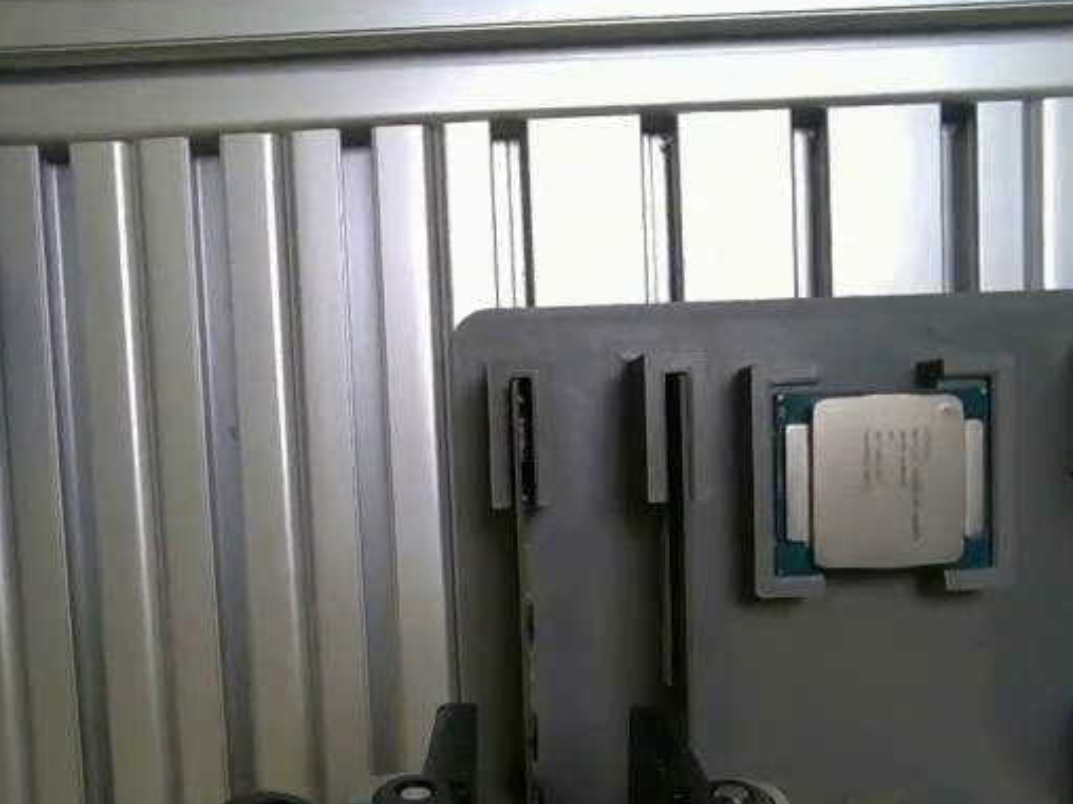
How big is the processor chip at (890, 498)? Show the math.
Actual size ≈ 4.2 cm
Endpoints: (890, 395), (890, 568)
Apparent size = 568 − 395 = 173 px
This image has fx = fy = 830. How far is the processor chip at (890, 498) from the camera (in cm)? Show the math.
Distance = focal length × actual size ÷ apparent size = 830 × 4.2 ÷ 173 = 20.2 cm
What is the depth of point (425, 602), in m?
0.225
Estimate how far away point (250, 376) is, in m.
0.224
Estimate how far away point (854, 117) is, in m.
0.219
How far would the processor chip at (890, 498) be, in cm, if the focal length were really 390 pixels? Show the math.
Distance = focal length × actual size ÷ apparent size = 390 × 4.2 ÷ 173 = 9.5 cm
